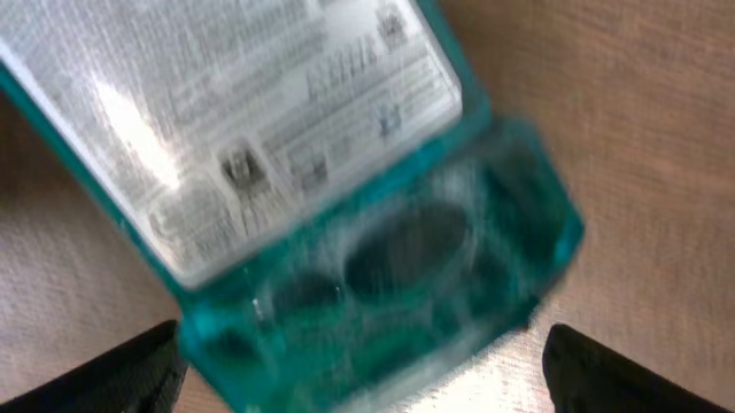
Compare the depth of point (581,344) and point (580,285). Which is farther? Point (580,285).
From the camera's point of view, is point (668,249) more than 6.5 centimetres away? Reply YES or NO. YES.
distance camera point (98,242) Approx. 9.1 centimetres.
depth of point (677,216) Approx. 10.0 centimetres.
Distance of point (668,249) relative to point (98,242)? Approx. 15.0 centimetres.
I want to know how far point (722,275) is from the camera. Approx. 10.4 centimetres.
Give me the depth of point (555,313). Approx. 10.2 centimetres.
